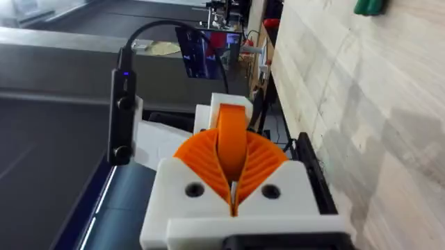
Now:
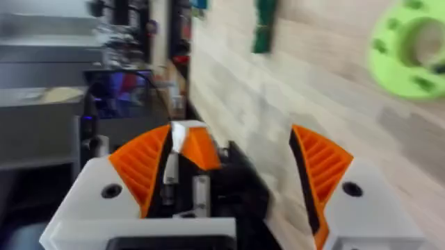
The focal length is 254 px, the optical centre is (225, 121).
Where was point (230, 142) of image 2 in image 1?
[300, 134]
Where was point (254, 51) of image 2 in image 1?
[359, 10]
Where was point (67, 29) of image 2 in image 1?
out of view
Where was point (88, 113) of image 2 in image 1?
[128, 68]
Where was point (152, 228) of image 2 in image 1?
on the gripper
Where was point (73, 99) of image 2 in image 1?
[171, 54]
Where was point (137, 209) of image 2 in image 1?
on the gripper
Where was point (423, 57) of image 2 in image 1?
out of view
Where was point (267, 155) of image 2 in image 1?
[343, 166]
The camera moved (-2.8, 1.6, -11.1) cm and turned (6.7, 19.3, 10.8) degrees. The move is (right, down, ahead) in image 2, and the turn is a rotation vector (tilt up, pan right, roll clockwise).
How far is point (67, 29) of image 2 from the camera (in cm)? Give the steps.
Same point in image 1: out of view, so can't triangulate
Estimated depth ~ 423.8 cm
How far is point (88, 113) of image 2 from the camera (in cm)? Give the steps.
Same point in image 1: (128, 68)
Lens distortion: small
Without the rotation = (128, 68) rotated by (-6.7, -19.3, -10.8) degrees = (6, 122)
Disparity in x = 6 - 88 = -82 px
Pixels from centre = 6 - 225 = -219 px
Depth = (focal length * move right - pixels from centre * move ahead) / disparity = (254 * (-2.8) - (-219) * (-11.1)) / (-82) = (-711.2 - 2430.9) / (-82) = -3142.1 / (-82) = 38.3 cm
